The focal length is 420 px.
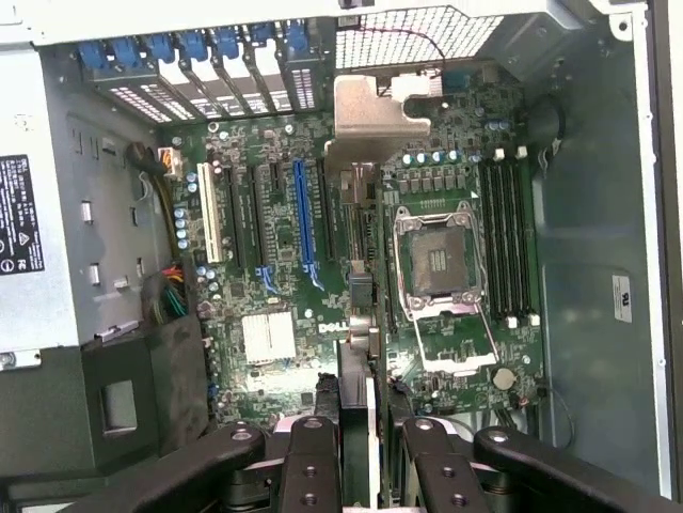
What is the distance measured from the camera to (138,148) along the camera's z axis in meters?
0.313

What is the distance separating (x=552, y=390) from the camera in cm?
37.6

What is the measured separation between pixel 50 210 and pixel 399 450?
228mm

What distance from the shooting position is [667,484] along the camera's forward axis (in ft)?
0.790

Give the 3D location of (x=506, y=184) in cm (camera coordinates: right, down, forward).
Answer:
(14.8, -6.9, 37.5)

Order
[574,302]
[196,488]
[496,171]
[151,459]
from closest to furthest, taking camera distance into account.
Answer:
[196,488]
[151,459]
[574,302]
[496,171]

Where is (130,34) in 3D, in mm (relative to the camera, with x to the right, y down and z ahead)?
(-112, -121, 221)

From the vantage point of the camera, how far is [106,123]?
287 mm

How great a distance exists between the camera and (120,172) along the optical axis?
0.302m

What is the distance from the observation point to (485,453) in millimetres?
96

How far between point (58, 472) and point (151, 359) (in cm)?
7.6

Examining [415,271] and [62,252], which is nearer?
[62,252]

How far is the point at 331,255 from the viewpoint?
37.4 cm

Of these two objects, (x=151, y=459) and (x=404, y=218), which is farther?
(x=404, y=218)

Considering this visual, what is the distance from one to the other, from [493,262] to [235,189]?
0.239 meters

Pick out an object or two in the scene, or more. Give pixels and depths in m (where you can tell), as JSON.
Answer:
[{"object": "motherboard", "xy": [278, 268], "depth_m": 0.378}, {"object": "CPU socket", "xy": [438, 262], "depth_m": 0.378}, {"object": "gpu", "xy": [358, 311]}]

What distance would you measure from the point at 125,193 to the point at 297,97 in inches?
5.89

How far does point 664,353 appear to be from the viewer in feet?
0.774
